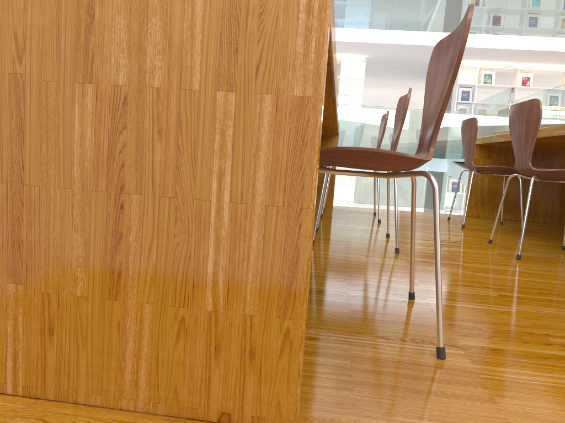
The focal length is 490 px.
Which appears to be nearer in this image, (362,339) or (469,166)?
(362,339)

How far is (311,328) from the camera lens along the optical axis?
1.08m

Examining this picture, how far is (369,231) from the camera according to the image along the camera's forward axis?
2.63 meters

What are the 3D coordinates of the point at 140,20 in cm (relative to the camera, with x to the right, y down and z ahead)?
(-18, -25, 63)

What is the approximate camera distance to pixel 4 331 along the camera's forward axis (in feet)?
2.31

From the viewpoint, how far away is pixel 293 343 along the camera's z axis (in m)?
0.66

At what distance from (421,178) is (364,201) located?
1.55ft

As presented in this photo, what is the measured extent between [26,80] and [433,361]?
845mm

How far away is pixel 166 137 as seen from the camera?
0.65m

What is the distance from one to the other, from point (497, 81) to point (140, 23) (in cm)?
1180

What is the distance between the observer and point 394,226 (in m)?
2.93

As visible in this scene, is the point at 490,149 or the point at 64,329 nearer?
the point at 64,329

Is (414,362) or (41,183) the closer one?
(41,183)

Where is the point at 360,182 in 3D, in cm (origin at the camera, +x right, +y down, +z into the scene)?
(61, -23, 387)

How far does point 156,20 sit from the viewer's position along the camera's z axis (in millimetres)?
631

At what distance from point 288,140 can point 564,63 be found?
9835mm

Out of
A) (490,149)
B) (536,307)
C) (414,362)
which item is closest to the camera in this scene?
(414,362)

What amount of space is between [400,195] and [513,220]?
2.84 ft

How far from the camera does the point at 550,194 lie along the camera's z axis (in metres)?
3.72

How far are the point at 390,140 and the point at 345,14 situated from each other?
17.3ft

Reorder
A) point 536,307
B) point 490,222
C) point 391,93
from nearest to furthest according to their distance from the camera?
1. point 536,307
2. point 490,222
3. point 391,93

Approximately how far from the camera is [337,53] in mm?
9239

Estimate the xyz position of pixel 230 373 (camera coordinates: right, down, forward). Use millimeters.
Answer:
(-71, 222, 671)
